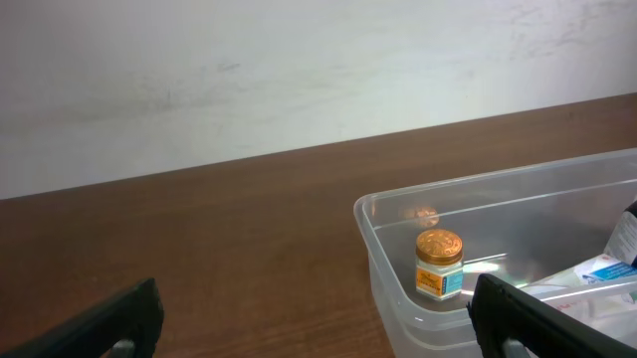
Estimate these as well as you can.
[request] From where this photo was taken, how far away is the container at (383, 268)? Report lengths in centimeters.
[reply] It's 21.2 centimeters away.
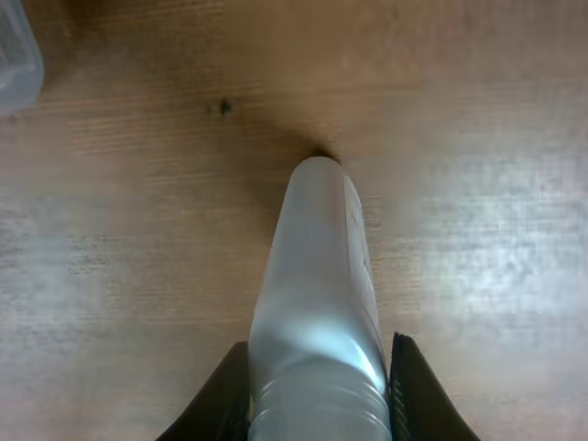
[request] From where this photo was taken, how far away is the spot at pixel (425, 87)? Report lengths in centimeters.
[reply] It's 14.8 centimeters away.
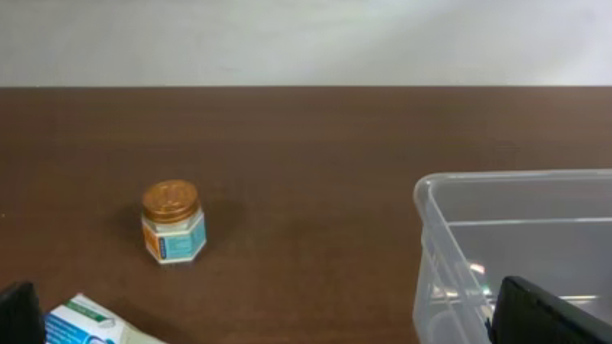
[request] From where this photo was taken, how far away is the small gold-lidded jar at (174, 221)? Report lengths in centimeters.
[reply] It's 32.2 centimeters away.
